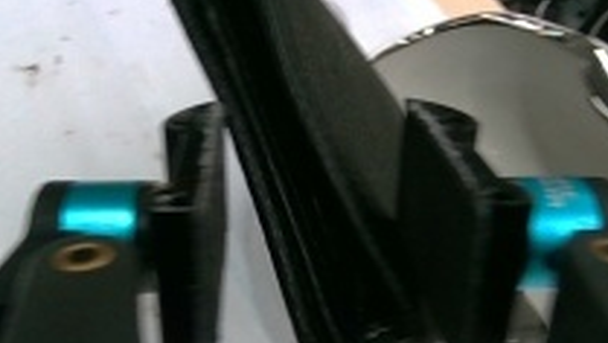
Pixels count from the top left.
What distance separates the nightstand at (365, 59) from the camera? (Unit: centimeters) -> I'd need a view that shows the nightstand, and this one doesn't.
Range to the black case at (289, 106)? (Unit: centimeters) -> Close to 12.7 centimetres.
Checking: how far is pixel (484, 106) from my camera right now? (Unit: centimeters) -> The depth is 24.3 centimetres.
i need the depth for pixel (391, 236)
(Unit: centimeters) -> That's 12.9 centimetres.
